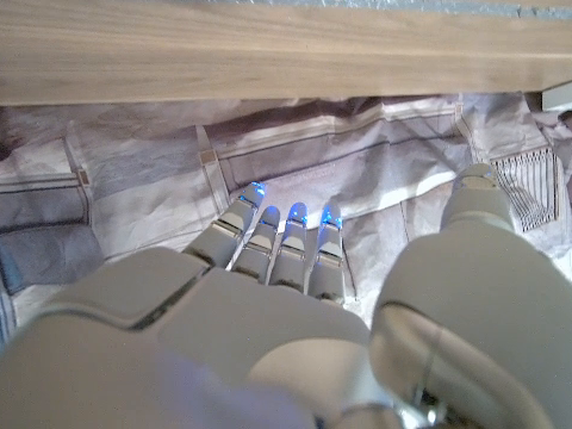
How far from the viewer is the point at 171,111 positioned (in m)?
0.468

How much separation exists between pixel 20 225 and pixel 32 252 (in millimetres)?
40

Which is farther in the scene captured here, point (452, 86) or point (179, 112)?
point (452, 86)

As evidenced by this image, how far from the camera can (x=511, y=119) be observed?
1.987ft

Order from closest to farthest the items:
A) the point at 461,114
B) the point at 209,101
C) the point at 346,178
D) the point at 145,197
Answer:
1. the point at 145,197
2. the point at 209,101
3. the point at 346,178
4. the point at 461,114

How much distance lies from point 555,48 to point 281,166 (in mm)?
466

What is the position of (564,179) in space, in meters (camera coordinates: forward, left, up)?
(0.607, -0.705, 0.083)

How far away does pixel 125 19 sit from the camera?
0.863 ft

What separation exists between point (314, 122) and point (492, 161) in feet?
1.513

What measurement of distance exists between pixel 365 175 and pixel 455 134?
263 mm

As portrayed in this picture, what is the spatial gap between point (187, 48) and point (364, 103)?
14.47 inches

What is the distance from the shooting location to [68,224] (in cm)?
44.4

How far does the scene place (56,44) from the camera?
0.963 feet

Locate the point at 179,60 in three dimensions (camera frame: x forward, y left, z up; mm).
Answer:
(340, 125, 170)

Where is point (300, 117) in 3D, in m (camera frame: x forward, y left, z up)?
(0.502, -0.031, 0.167)

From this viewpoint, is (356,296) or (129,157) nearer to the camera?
(129,157)

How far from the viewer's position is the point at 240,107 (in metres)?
0.488

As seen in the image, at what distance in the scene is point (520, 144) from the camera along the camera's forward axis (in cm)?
60.2

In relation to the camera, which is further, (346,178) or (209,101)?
(346,178)

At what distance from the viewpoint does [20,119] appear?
0.445 metres

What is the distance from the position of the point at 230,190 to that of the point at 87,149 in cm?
21.5

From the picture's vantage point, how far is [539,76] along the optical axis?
51.0 cm

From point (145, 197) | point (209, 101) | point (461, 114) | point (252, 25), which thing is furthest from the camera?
point (461, 114)
